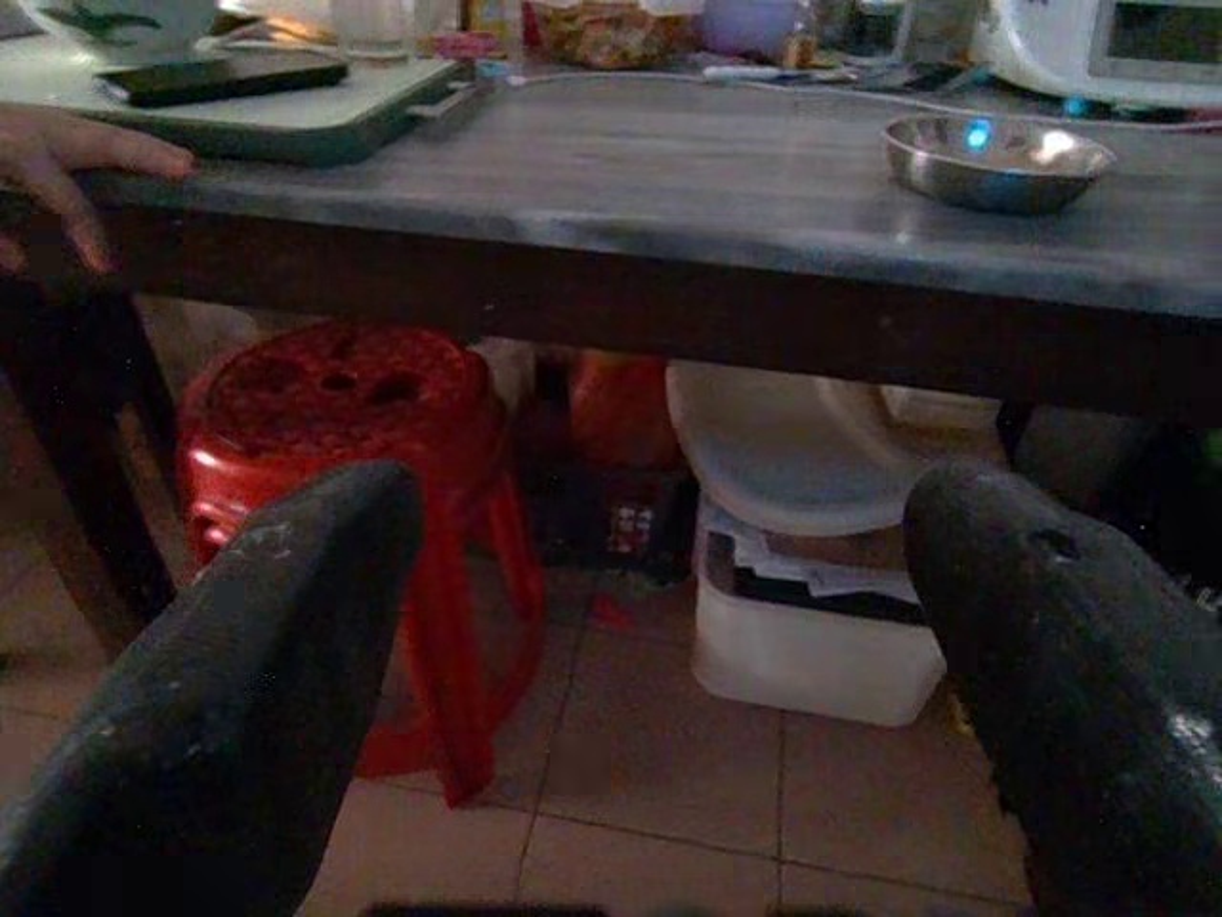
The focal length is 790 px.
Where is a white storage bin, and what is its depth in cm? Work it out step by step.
Location: (770, 654)
Edges: (697, 604), (921, 706)
Apparent span = √((921 - 697)² + (706 - 604)²) = 246 px
Physical span ≈ 29.9 cm
Depth = focal length · physical span / apparent span = 790 · 29.9 / 246 = 96.0 cm
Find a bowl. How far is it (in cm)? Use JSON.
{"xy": [986, 180], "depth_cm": 43.1}
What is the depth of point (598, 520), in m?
1.110
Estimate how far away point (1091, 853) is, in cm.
6.4
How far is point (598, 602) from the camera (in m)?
1.095
